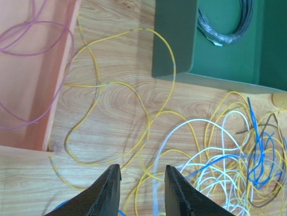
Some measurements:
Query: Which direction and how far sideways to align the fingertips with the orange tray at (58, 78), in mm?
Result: To be in line with the orange tray at (58, 78), the fingertips should slide 71 mm left.
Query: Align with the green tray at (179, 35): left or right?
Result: The green tray at (179, 35) lies to the gripper's right.
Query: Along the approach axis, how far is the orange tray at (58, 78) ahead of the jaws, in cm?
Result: The axial distance from the jaws to the orange tray at (58, 78) is 10.1 cm.
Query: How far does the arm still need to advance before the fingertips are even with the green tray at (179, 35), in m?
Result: The remaining forward travel before the fingers are even with the green tray at (179, 35) is 0.169 m.
